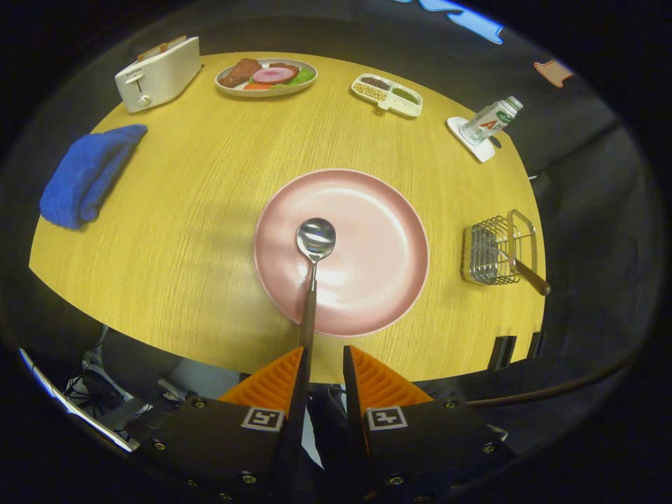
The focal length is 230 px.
<question>Report the depth value at the white divided tray located at (386, 94). Round it.</question>
<answer>37 centimetres</answer>
<question>Report the depth value at the round pink plate located at (367, 246). Round it.</question>
<answer>27 centimetres</answer>
<question>Report the depth value at the spot at (193, 150). Round it.</question>
<answer>24 centimetres</answer>
<question>Report the depth value at the spot at (494, 295). Round it.</question>
<answer>33 centimetres</answer>
<question>Report the depth value at the white coaster located at (483, 150). Round it.</question>
<answer>42 centimetres</answer>
<question>Report the depth value at the spot at (173, 340). Round it.</question>
<answer>19 centimetres</answer>
<question>For this image, is the spot at (488, 337) less than 50 centimetres away from the camera?</question>
<answer>Yes</answer>
